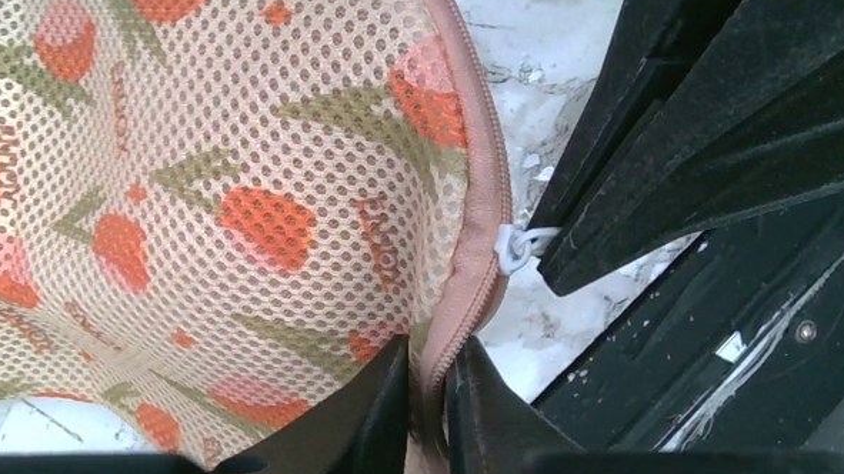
Which half of the frame is the better place to drop a tool that must not touch the part of the laundry bag near (179, 179), right or left?
right
If the laundry bag near (179, 179) were pushed directly away from the centre of the photo, which way would it move in the image, left or right?
left
